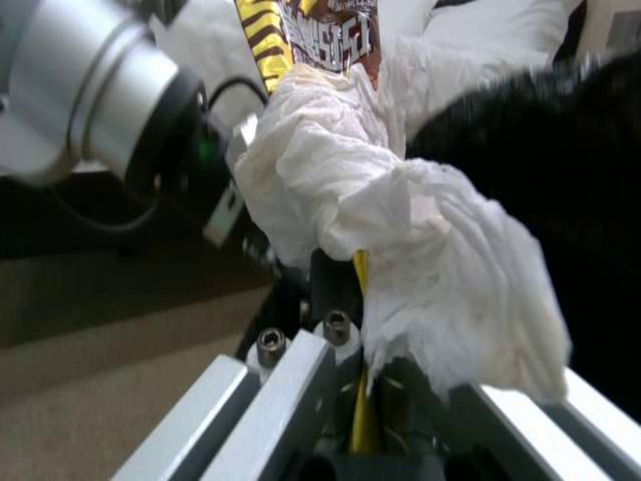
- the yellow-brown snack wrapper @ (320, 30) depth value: 141 millimetres
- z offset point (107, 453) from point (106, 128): 334 millimetres
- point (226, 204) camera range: 201 millimetres
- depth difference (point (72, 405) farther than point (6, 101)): 401 millimetres
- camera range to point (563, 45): 1337 millimetres
